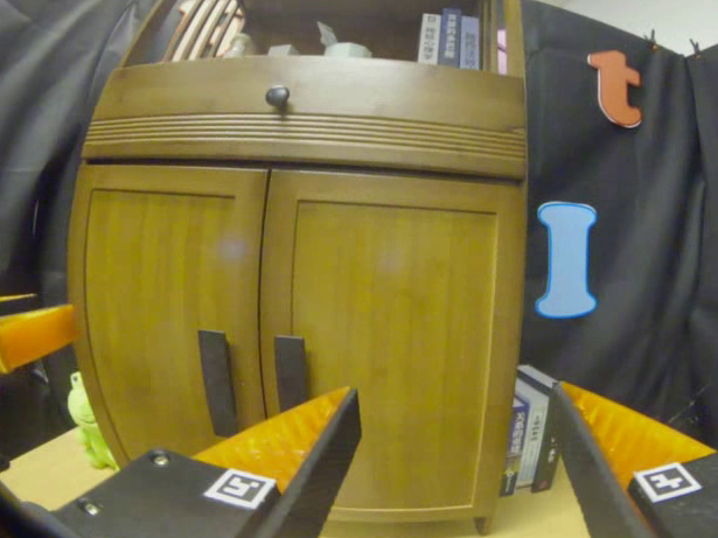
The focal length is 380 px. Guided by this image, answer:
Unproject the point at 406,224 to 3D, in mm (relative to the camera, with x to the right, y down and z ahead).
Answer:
(48, -51, 373)

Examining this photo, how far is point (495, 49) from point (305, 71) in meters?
0.34

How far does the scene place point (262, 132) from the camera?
0.38m

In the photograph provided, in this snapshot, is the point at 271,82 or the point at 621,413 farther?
the point at 271,82

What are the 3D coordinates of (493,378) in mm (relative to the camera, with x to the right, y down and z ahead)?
(141, 141, 378)

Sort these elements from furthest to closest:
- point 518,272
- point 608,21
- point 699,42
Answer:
point 608,21 > point 699,42 > point 518,272

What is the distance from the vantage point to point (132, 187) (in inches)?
14.89

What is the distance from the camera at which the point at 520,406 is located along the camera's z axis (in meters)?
0.53

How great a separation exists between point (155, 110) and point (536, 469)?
0.86 metres

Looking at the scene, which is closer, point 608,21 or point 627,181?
point 627,181

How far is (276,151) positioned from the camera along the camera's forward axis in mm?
374

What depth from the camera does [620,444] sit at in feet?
0.28

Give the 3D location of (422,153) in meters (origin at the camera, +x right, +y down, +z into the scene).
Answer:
(0.063, -0.137, 0.369)

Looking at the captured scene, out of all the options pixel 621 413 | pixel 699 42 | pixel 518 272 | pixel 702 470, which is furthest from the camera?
pixel 699 42

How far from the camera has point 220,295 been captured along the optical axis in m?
0.39

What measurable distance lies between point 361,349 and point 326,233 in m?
0.14

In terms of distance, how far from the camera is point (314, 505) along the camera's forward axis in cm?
9.3

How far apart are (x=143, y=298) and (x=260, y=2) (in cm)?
79.0

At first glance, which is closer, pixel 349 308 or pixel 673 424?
pixel 349 308

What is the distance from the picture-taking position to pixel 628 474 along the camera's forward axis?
6.9 cm

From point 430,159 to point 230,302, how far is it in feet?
0.90

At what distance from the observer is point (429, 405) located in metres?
0.39

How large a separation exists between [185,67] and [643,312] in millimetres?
1078
